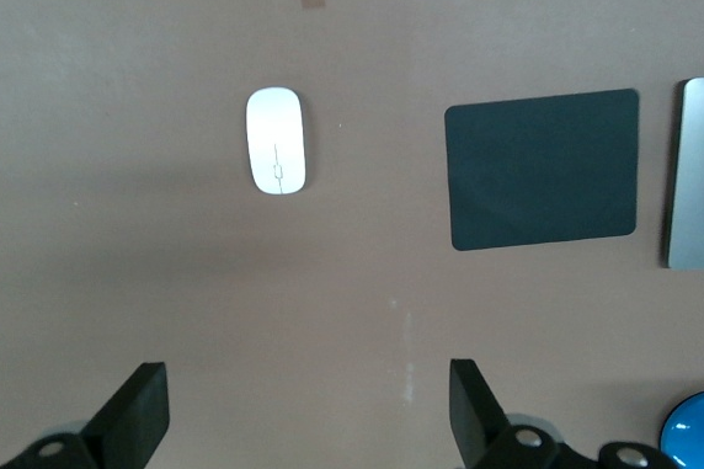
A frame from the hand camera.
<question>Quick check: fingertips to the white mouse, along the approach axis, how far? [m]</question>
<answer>Around 0.352 metres</answer>
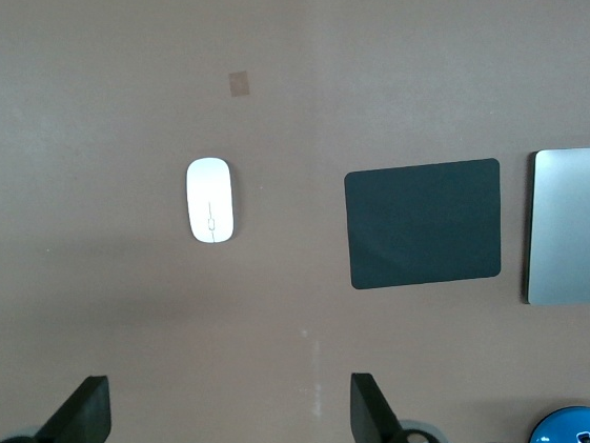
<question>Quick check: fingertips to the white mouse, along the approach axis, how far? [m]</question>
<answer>Around 0.382 metres</answer>
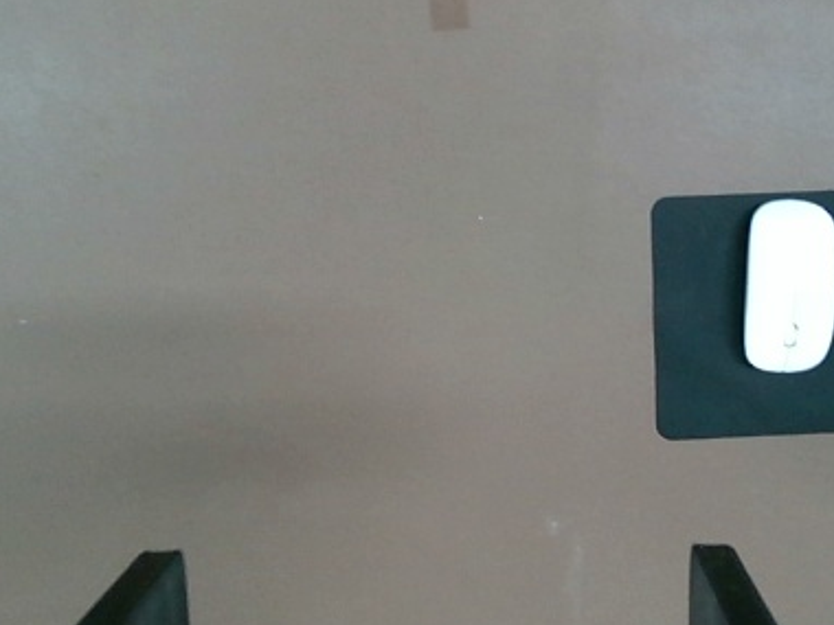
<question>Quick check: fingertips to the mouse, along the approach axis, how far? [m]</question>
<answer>Around 0.387 metres</answer>
